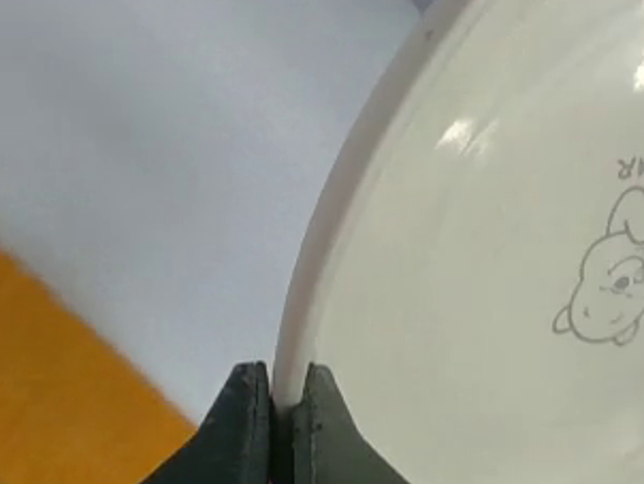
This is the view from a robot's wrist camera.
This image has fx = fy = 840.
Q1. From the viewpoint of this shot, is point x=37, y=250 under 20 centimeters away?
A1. no

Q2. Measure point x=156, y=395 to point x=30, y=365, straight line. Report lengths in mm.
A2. 70 millimeters

